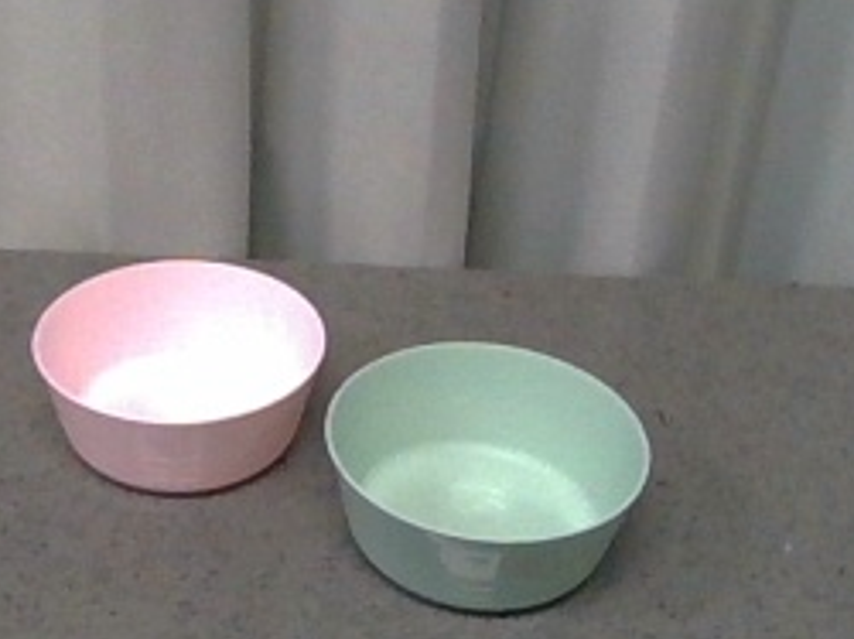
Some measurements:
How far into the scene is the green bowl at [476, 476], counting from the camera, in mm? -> roughly 551 mm
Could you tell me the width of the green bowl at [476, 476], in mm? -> roughly 115 mm
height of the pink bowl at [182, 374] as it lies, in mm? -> roughly 47 mm
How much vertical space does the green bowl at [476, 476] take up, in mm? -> roughly 47 mm
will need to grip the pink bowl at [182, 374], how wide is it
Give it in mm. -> roughly 113 mm
